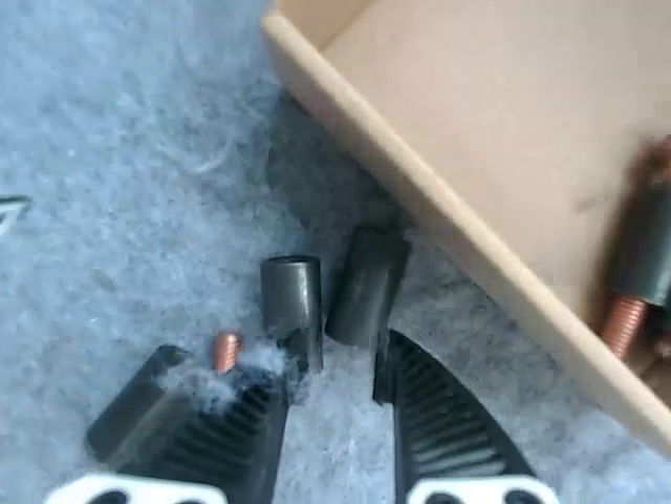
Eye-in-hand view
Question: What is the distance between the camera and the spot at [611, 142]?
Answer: 15.1 centimetres

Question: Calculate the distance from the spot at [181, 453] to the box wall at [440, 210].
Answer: 6.8 centimetres

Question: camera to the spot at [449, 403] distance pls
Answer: 9.7 centimetres

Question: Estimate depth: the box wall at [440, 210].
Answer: 10.1 centimetres

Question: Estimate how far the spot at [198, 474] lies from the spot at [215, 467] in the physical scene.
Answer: 0.3 centimetres

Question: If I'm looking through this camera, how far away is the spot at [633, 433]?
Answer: 15.0 centimetres

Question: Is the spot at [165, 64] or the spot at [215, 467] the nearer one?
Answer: the spot at [215, 467]

